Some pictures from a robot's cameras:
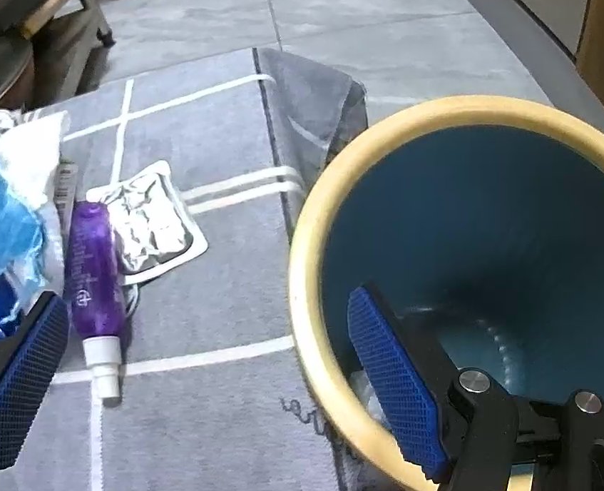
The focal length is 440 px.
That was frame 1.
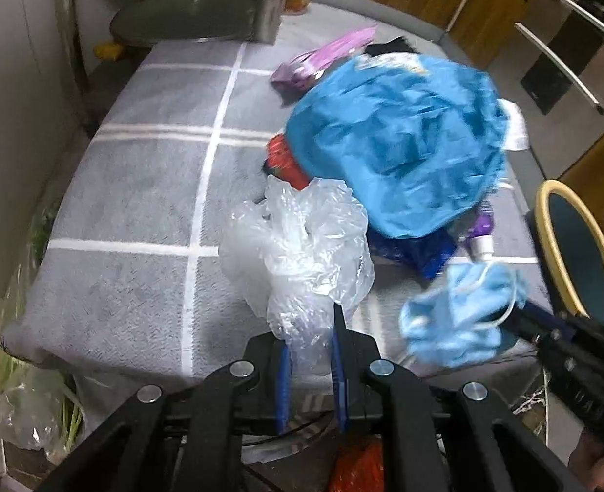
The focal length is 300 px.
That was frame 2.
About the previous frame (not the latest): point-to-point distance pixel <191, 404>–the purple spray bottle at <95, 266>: 9.9 cm
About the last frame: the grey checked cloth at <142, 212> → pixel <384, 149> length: 17.5 cm
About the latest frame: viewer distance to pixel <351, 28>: 100.0 cm
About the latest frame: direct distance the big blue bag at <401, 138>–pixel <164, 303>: 18.0 cm
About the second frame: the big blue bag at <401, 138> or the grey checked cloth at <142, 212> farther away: the grey checked cloth
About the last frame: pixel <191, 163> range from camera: 23.2 cm
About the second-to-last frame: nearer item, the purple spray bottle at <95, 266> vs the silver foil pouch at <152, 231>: the purple spray bottle
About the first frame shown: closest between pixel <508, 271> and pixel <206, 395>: pixel <206, 395>
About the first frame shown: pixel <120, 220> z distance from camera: 29.0 cm
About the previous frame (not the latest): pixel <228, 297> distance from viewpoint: 26.2 cm
